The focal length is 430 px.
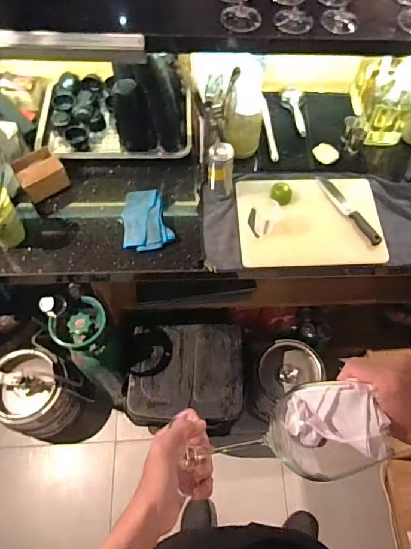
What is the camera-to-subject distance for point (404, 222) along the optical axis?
997 millimetres

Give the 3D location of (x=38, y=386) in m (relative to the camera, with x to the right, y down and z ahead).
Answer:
(-0.502, 0.340, 1.320)

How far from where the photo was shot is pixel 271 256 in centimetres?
104.3

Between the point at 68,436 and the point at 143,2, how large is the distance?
5.810ft

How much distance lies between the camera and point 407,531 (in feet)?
4.14

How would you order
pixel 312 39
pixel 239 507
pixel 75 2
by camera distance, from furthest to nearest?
pixel 75 2, pixel 239 507, pixel 312 39

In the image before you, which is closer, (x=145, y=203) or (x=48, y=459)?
(x=145, y=203)

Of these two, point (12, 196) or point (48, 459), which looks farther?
point (48, 459)

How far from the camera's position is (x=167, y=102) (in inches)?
38.75

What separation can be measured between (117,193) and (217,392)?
0.59 metres

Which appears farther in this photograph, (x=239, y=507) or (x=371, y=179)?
(x=239, y=507)

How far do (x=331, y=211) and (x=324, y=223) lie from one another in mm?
33

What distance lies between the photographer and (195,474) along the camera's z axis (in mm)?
470

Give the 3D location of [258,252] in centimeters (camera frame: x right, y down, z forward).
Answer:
(13.2, -5.3, 104.2)

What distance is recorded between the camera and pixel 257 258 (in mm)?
1042

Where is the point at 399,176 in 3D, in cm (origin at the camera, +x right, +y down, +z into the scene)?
(53.3, -26.9, 114.5)

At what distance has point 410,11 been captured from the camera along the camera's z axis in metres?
0.87

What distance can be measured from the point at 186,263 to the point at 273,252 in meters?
0.23

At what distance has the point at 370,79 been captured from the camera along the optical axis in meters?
1.08

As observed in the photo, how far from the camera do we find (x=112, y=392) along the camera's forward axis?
4.481 ft

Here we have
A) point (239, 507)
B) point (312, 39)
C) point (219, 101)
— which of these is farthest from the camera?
point (239, 507)

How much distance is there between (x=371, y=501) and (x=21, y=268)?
4.414ft

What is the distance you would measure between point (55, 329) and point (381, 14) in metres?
1.02
